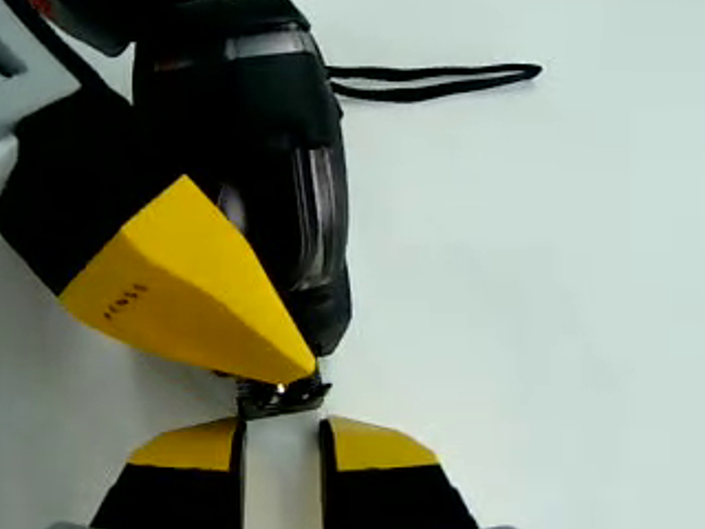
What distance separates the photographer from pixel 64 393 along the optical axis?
124mm

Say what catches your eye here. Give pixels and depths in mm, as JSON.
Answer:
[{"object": "small metal hook", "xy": [280, 400], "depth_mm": 120}, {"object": "case", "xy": [269, 164], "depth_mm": 83}]

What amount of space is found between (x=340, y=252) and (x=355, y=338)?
1.99 inches

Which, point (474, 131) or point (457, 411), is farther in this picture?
point (474, 131)

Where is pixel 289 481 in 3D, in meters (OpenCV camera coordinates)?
(-0.016, 0.062, 0.121)

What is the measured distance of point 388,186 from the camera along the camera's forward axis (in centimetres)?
17.4

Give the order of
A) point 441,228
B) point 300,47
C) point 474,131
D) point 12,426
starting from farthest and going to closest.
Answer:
point 474,131 → point 441,228 → point 12,426 → point 300,47

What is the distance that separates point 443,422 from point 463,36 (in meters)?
0.20

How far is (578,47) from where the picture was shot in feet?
0.78

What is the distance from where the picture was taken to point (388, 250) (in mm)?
160

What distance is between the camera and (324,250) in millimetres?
95

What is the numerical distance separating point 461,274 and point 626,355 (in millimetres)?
71

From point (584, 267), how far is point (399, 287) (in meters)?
0.07

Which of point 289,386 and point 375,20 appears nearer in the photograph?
point 289,386

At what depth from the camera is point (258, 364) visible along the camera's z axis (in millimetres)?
85

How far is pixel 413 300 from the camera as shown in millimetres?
152

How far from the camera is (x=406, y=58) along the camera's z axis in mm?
215

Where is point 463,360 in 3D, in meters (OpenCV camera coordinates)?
(0.035, 0.031, 0.143)
